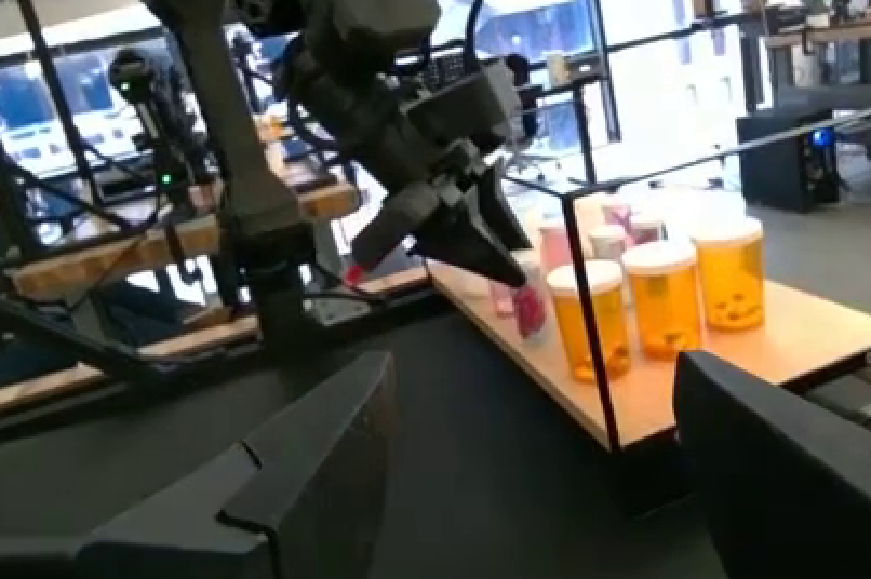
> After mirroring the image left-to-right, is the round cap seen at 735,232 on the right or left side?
left
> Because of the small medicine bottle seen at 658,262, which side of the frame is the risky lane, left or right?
right
